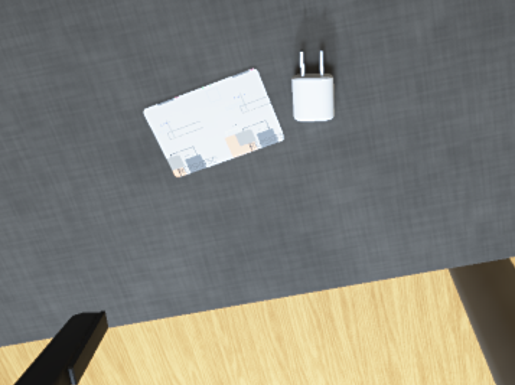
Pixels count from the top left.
Input: How far must the arm move sideways so the gripper is aligned with the card?
Output: left 6.9cm
Input: how much do i slide the jaws over and up or down so they're lined up on the spot at [426, 15]
Output: right 7.5cm and up 3.1cm
Input: So is the spot at [91, 87] left of the fingers, or right of them?
Output: left
Input: Work out how far left or right the spot at [107, 257] is from the claw.
Output: left 16.2cm
